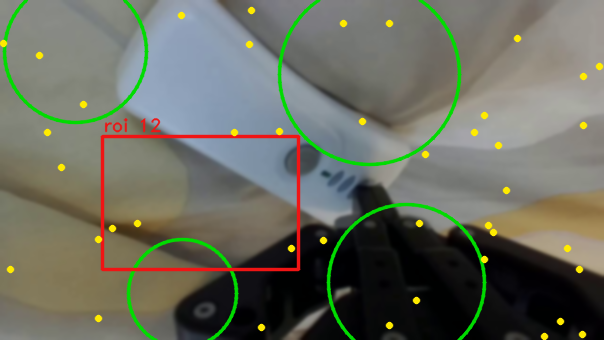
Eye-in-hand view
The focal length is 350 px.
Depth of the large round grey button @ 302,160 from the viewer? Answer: 13.3 centimetres
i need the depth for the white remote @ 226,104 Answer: 11.3 centimetres
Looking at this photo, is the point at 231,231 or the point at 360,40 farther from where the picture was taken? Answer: the point at 231,231
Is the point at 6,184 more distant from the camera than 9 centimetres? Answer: yes
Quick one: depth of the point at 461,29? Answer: 11.9 centimetres
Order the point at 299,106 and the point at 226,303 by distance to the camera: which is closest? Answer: the point at 226,303
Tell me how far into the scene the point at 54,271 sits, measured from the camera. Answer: 11.9 centimetres
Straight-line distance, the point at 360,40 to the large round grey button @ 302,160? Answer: 4.7 centimetres
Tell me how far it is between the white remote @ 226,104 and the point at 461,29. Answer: 8.4 centimetres
